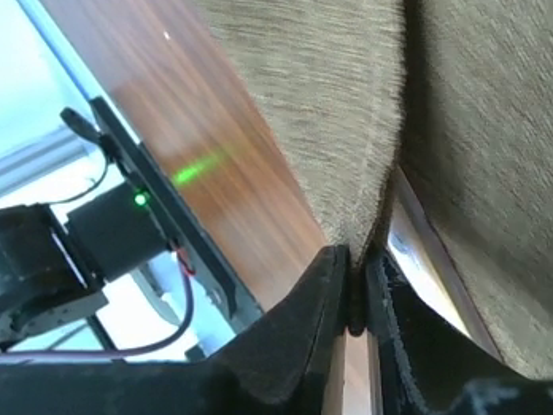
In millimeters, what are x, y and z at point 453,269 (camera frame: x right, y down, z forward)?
(44, 15, 152)

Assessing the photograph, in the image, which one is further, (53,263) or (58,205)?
(58,205)

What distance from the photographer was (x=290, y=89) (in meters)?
0.151

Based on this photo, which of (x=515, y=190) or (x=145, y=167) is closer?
(x=515, y=190)

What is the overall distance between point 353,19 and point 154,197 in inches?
14.63

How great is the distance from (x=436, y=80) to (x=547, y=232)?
3.6 centimetres

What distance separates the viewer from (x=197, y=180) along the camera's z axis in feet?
1.240

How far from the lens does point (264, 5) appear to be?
143mm

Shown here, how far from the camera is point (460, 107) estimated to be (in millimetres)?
114

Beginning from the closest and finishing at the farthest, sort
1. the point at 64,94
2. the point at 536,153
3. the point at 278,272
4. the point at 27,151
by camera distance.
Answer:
the point at 536,153 → the point at 278,272 → the point at 64,94 → the point at 27,151

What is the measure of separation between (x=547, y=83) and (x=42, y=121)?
785 millimetres

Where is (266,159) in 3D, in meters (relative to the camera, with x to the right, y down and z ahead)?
(-0.003, -0.019, 0.244)

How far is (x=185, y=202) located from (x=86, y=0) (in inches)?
5.90

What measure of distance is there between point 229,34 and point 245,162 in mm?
113

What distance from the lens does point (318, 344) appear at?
89 millimetres

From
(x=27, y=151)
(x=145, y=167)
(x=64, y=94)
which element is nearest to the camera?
(x=145, y=167)

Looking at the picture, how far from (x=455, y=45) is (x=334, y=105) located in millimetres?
39

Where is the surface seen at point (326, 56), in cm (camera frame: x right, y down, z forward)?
(1.1, -3.3, 13.4)

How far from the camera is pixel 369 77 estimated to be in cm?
12.6

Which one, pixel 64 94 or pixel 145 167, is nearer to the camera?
pixel 145 167

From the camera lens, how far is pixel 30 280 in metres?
0.432

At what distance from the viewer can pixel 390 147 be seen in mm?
129

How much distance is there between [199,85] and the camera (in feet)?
0.882
